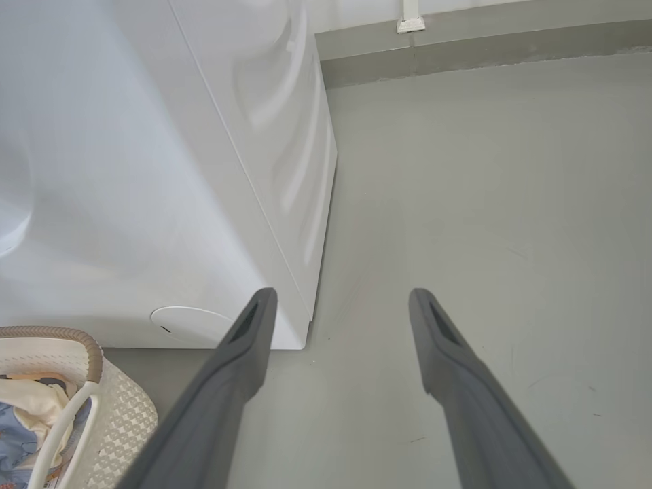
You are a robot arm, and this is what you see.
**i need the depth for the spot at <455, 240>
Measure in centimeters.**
45.9 centimeters

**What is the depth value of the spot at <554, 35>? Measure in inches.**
26.6 inches

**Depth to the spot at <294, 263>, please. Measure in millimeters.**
354 millimeters

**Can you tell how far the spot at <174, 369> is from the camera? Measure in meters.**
0.430 meters

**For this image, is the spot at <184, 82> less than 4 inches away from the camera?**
no

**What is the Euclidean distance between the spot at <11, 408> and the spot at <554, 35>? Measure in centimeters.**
108.1 centimeters

